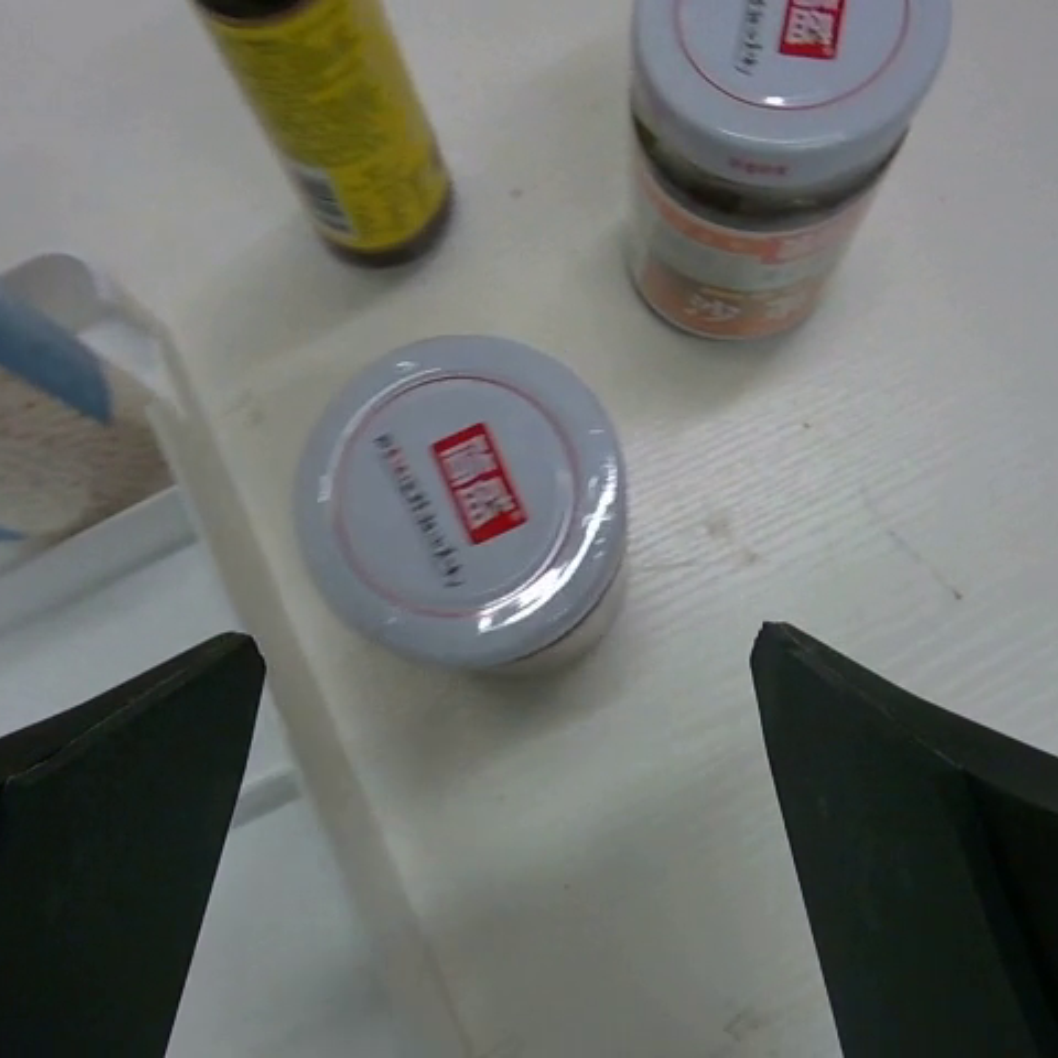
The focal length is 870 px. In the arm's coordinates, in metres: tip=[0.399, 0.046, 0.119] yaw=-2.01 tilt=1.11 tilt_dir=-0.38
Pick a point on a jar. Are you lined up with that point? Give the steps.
Jar: at (463, 474)
Spot straight below the gripper: (506, 650)
Error right in the picture ≈ -0.007 m
Error up in the picture ≈ 0.031 m
Picture right, in the arm's axes = (cos(yaw), sin(yaw)) = (cos(-2.01), sin(-2.01)) = (-0.425, -0.905)
Picture up, in the arm's axes = (-sin(yaw), cos(yaw)) = (0.905, -0.425)
Move = error right × picture right + error up × picture up = -0.007 × (-0.425, -0.905) + 0.031 × (0.905, -0.425) = (0.031, -0.007) m
Goal = tip + move = (0.399, 0.046) + (0.031, -0.007) = (0.430, 0.039) m
Distance to move = √(0.031² + (-0.007)²) = 0.032 m
Lined up (within 0.02 m)? 0.032 ≥ 0.02, so no
